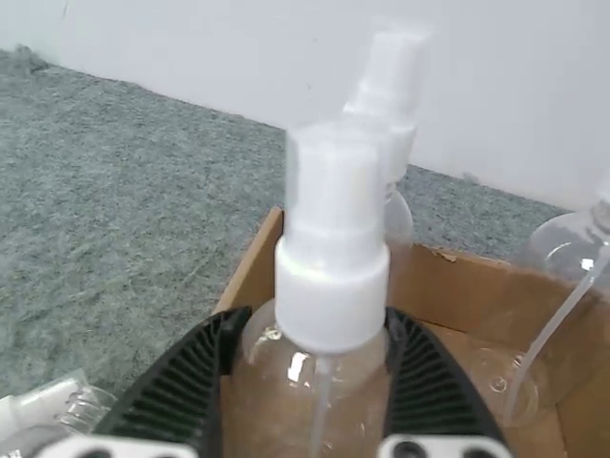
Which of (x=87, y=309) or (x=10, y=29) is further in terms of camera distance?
(x=10, y=29)

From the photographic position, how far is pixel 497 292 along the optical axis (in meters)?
0.22

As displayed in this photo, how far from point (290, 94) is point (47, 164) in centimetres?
19.2

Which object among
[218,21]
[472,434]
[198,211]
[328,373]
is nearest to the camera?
[472,434]

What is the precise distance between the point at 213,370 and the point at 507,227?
288 mm

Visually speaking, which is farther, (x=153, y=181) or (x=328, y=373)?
(x=153, y=181)

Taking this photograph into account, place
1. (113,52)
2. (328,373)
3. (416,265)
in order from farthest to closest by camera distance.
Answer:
(113,52)
(416,265)
(328,373)

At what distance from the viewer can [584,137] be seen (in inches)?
12.31

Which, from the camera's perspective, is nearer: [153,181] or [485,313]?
[485,313]

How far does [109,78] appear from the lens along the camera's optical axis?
0.41 metres

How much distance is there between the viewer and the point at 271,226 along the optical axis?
214 millimetres

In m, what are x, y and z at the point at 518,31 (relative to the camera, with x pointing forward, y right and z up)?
(0.283, 0.134, 0.130)

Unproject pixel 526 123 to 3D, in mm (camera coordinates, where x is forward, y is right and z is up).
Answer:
(320, 157, 79)

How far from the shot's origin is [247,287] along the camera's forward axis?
192 millimetres

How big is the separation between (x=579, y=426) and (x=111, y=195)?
296mm

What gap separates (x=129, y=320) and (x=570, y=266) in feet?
0.68

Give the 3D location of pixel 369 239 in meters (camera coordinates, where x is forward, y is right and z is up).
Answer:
(0.090, 0.011, -0.002)

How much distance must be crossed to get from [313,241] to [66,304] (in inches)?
7.68

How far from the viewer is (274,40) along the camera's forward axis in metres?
0.34

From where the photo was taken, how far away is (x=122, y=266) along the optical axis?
250 mm

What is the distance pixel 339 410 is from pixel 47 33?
17.89 inches

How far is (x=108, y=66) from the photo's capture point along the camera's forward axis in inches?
15.92

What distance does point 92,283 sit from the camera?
239mm
